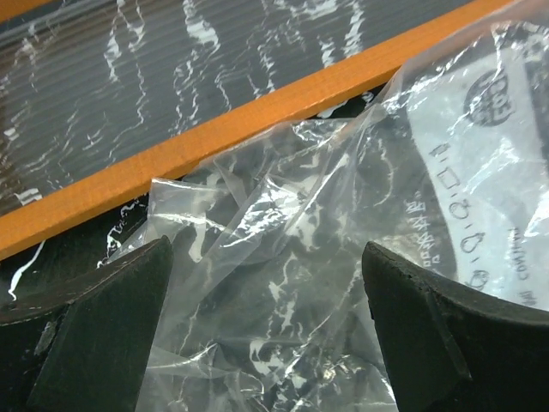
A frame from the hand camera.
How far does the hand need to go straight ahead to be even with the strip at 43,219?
0.9 inches
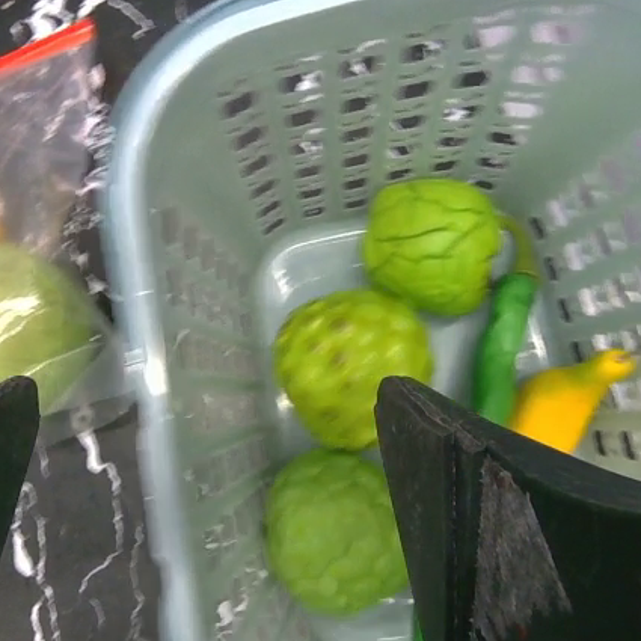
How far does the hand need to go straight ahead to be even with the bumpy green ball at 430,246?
4.4 inches
